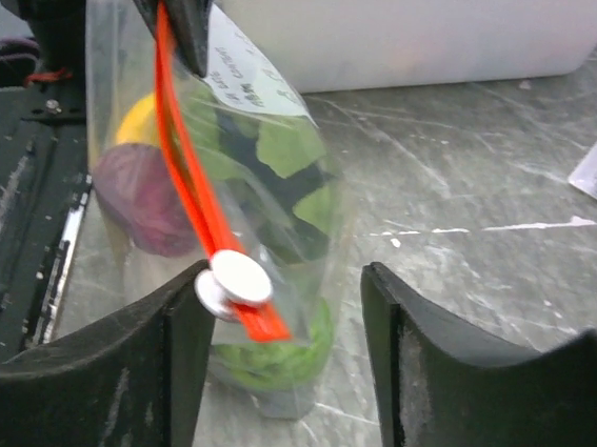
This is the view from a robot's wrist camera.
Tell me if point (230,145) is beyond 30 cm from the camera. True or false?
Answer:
False.
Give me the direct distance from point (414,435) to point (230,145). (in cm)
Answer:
About 13.0 cm.
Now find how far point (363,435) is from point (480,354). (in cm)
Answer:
About 24.8 cm.
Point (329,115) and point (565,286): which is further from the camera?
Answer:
Point (329,115).
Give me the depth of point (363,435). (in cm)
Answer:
About 28.9 cm.
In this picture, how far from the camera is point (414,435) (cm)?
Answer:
About 8.5 cm.
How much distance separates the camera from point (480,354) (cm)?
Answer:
About 6.9 cm.
